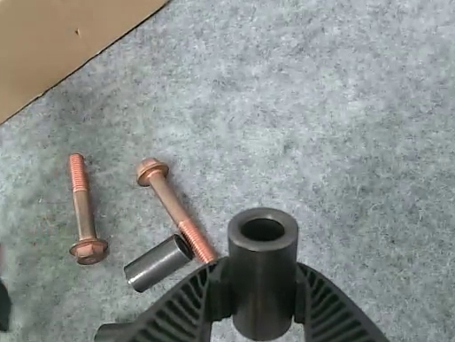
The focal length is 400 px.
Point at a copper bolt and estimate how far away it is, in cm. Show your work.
Location: (151, 170)
Edges: (142, 161), (214, 251)
Apparent span = sqrt((214 - 142)^2 + (251 - 161)^2) = 115 px
Physical span: about 7.0 cm
Distance from the camera = focal length * physical span / apparent span = 400 * 7.0 / 115 = 24.3 cm
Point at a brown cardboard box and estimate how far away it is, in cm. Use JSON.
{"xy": [48, 33], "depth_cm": 25.4}
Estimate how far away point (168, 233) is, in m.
0.241
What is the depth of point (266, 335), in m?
0.125
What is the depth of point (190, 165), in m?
0.251
